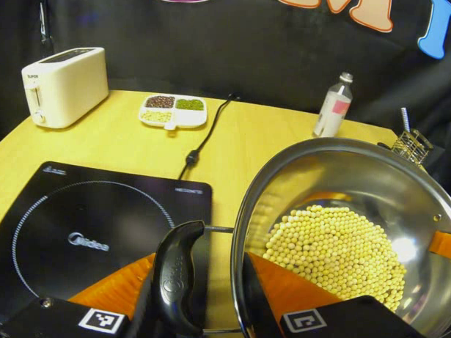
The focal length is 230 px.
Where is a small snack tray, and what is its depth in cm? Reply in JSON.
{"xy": [166, 109], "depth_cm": 49.7}
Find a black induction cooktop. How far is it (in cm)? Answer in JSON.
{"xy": [89, 219], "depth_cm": 23.1}
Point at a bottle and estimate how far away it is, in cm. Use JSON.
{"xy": [336, 104], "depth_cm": 43.1}
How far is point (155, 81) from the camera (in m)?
0.65
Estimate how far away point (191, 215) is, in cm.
25.0
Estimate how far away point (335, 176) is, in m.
0.20
